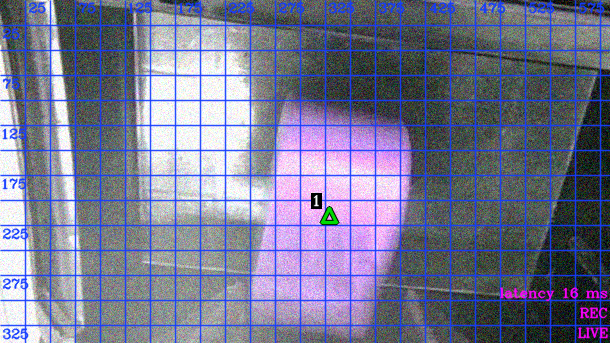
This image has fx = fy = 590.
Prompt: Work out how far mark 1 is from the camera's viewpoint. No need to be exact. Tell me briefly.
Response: Mark 1 is at a depth of 0.15 m.

